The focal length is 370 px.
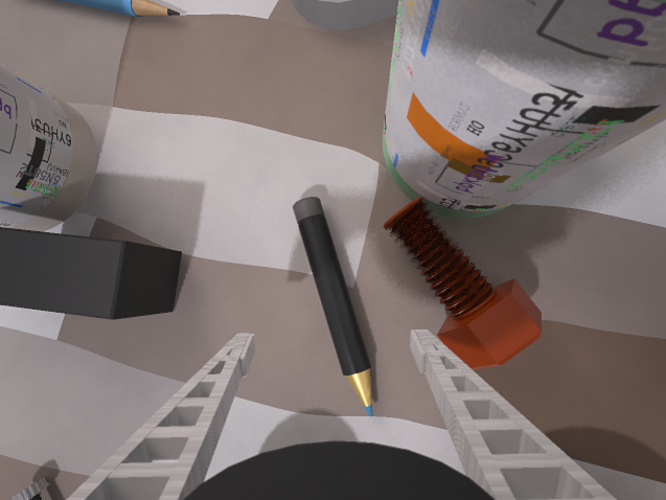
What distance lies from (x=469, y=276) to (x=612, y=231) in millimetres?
70

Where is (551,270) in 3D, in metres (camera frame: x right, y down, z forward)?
(0.090, 0.008, 0.154)

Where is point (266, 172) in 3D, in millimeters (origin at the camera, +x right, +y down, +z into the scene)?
(-30, -35, 168)

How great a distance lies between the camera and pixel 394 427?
0.15 m

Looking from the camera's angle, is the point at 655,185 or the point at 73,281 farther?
the point at 655,185

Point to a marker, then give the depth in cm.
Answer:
(335,297), 14.8 cm

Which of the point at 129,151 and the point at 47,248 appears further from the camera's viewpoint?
the point at 129,151

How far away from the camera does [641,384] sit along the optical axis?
147mm

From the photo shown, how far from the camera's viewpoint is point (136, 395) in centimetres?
16.3

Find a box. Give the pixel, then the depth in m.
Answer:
[86, 274], 0.127 m

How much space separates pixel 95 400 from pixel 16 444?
0.04m

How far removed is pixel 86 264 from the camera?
12.7 cm

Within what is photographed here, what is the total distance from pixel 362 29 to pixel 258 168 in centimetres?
8.0

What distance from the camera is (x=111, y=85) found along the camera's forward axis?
7.04 inches

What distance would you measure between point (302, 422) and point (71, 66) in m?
0.20

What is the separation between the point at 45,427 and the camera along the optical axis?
0.543 ft

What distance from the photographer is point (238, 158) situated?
170mm

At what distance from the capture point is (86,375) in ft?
0.55

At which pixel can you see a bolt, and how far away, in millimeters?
(471, 300), 135 millimeters
